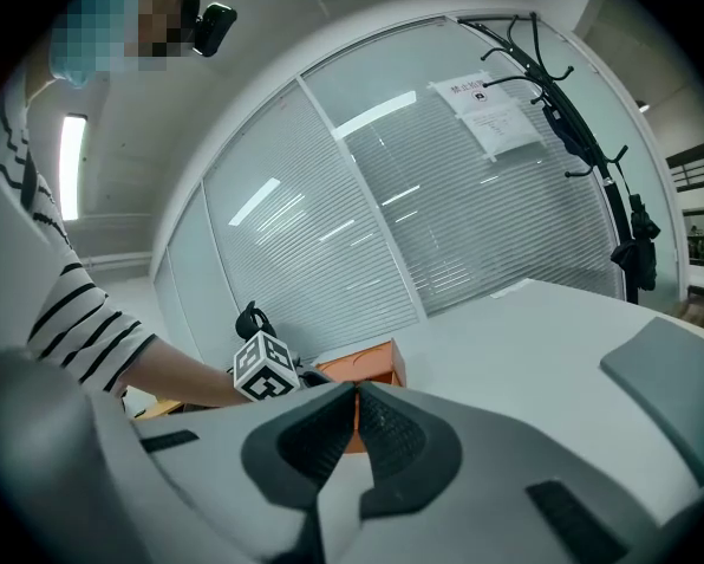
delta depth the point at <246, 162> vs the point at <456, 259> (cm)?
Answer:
approx. 31.3cm
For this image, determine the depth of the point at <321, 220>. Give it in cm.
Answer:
approx. 82.8cm
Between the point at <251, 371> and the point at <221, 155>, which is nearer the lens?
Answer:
the point at <251, 371>
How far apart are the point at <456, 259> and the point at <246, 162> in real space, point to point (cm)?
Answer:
approx. 135.4cm
